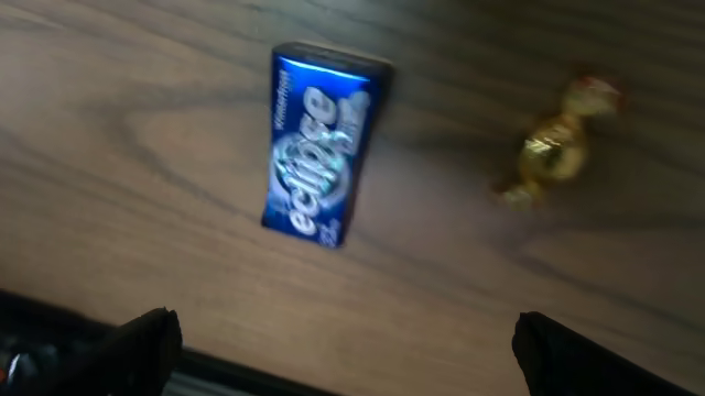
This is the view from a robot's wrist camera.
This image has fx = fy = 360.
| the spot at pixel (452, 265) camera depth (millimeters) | 175 |
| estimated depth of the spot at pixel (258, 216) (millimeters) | 181 |
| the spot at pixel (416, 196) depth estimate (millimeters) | 159 |
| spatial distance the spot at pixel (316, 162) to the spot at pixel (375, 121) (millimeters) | 30 |
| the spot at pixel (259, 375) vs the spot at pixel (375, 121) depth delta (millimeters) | 108 |
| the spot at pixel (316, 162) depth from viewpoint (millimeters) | 135 |
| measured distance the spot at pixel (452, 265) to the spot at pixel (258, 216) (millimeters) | 98 |
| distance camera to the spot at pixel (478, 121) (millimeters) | 138 |
